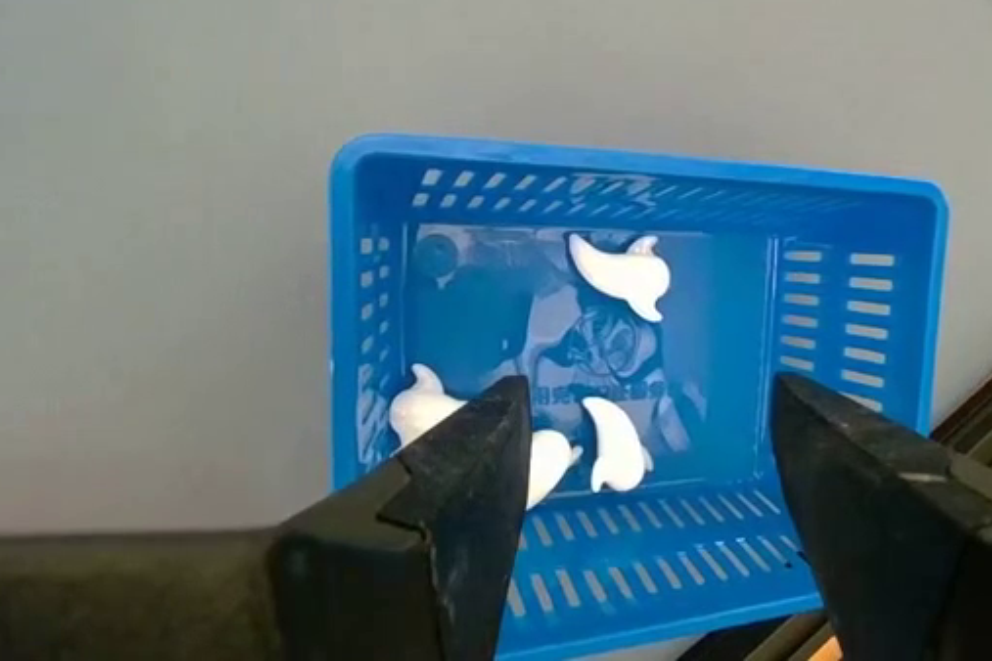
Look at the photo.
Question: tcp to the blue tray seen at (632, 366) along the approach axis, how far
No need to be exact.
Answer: 9 centimetres

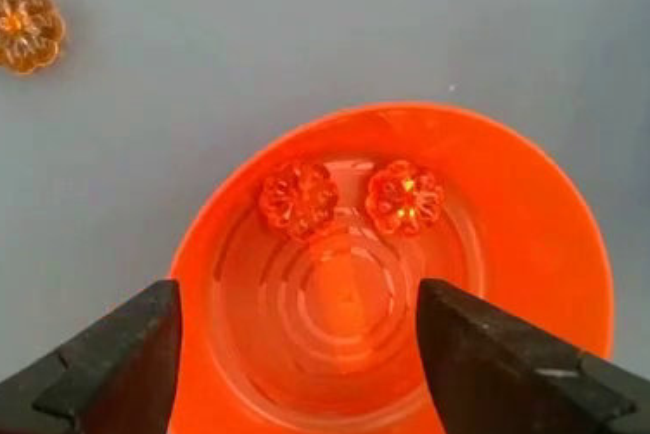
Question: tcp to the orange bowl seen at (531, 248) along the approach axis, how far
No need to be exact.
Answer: 5 centimetres

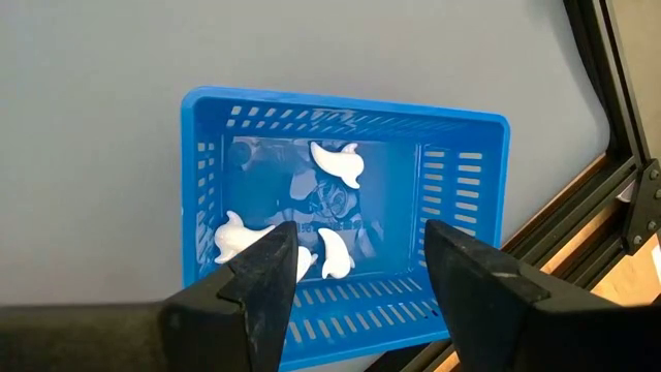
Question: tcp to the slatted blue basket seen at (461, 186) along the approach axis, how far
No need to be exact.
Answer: 8 centimetres

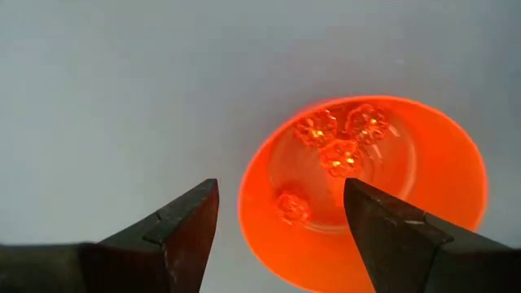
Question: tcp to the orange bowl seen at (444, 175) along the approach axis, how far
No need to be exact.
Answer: 3 centimetres

